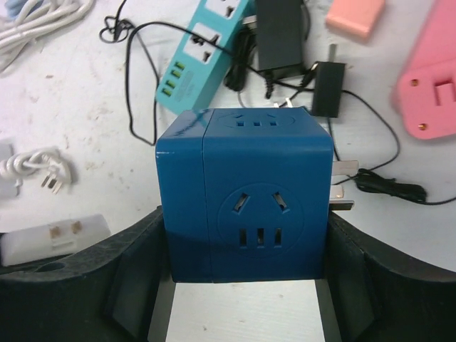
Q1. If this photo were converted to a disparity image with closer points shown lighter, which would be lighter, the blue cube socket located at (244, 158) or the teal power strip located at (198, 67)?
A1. the blue cube socket

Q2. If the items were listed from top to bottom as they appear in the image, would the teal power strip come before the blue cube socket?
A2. yes

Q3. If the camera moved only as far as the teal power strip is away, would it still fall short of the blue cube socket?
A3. no

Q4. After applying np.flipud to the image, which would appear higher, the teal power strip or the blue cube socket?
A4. the blue cube socket

